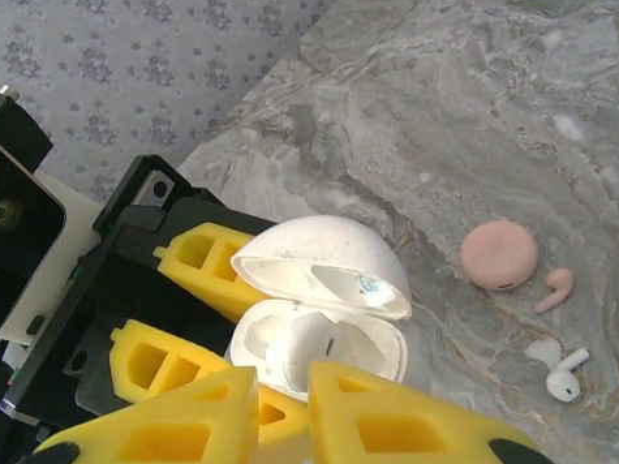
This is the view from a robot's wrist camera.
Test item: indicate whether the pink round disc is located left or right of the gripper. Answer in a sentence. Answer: Compared with the jaws, the pink round disc is off to the right.
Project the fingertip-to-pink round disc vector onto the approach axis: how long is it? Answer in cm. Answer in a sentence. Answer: The approach depth from the fingertips to the pink round disc is about 21.2 centimeters.
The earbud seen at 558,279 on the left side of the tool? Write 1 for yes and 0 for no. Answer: 0
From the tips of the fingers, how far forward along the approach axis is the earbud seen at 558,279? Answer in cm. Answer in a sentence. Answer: Depth-wise, along the approach, the earbud seen at 558,279 lies in front of the fingers by 18.7 centimeters.
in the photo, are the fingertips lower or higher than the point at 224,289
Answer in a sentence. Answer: In the photo, the fingertips appear lower than the point at 224,289.
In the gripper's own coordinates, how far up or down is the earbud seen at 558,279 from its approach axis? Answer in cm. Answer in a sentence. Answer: The TCP, moving up or down in the gripper frame to center on the earbud seen at 558,279, needs to go 10.6 centimeters down.
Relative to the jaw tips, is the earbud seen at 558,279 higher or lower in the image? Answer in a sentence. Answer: The earbud seen at 558,279 is higher in the image.
